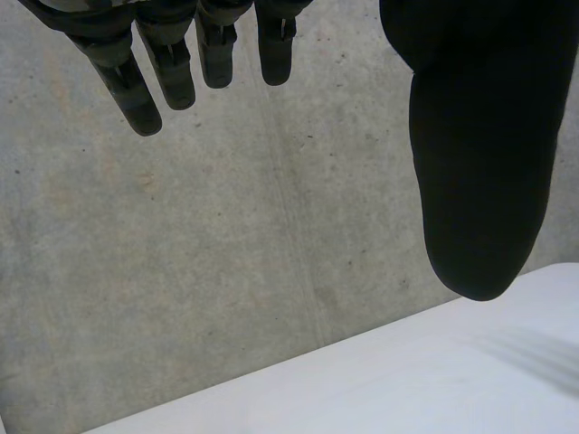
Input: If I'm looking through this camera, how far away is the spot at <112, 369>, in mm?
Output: Approx. 637 millimetres
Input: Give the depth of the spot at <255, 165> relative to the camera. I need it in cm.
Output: Approx. 69.1 centimetres
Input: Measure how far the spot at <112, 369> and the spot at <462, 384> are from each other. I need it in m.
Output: Approx. 0.586 metres
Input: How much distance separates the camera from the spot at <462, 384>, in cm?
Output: Approx. 51.1 centimetres
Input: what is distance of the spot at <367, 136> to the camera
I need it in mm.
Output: Approx. 748 millimetres
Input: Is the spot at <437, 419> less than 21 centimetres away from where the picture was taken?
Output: No
